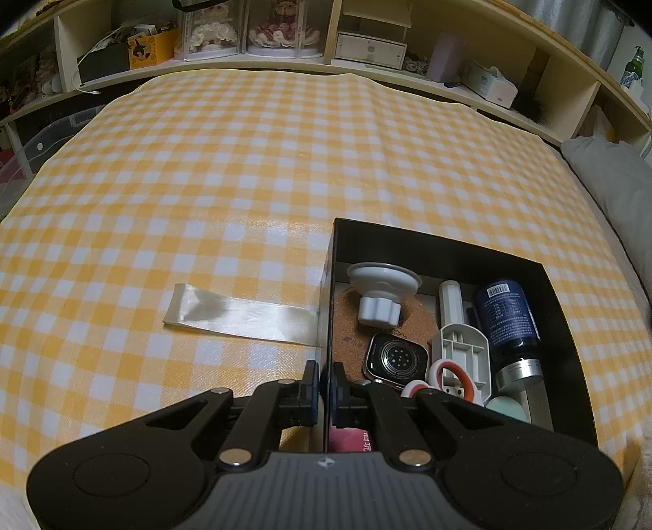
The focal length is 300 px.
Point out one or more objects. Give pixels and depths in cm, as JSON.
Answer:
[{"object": "red packet", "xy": [351, 441], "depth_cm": 15.9}, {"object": "glossy yellow-checked plastic tablecloth", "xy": [245, 171], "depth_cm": 31.7}, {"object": "matt black cardboard box", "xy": [408, 241], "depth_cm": 22.1}, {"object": "dark blue cylindrical bottle", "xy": [509, 314], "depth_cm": 21.1}, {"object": "rough round cork coaster", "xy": [346, 326], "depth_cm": 22.7}]

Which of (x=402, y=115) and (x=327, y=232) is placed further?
(x=402, y=115)

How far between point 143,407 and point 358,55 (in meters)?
0.781

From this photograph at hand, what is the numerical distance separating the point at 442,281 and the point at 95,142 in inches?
19.71

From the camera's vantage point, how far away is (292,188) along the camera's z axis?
0.314 metres

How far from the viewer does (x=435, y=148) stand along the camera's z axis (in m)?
0.420

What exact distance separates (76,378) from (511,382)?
0.328m

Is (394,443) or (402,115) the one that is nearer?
(394,443)

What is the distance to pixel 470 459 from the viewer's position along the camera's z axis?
0.055m

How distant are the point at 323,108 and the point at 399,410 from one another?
48.2cm

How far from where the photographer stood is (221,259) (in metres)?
0.251

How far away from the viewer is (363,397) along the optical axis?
102 mm

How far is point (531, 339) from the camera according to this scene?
7.71 inches

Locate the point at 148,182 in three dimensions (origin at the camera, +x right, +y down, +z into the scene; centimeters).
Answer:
(-20.1, -13.0, 28.5)

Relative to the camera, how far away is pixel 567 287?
310 mm

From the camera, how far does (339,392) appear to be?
0.106 metres

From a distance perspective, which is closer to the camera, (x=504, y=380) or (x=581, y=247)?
(x=504, y=380)

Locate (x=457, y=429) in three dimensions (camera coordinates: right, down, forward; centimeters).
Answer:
(3.3, 3.4, 6.7)
